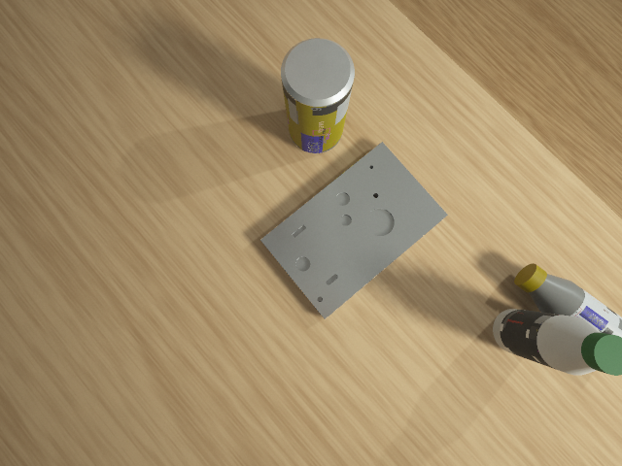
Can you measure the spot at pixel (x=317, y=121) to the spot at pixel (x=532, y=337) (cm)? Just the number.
29
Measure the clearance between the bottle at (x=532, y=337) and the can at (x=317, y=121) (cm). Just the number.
27
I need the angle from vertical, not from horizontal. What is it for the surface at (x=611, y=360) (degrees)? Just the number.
90
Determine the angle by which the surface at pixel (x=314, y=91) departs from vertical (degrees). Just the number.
90
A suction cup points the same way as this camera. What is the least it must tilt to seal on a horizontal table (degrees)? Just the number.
8
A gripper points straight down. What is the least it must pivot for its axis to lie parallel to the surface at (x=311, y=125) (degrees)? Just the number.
0
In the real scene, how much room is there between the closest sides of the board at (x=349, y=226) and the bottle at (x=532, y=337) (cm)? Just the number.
12
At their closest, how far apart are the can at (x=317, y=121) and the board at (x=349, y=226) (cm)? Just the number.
3
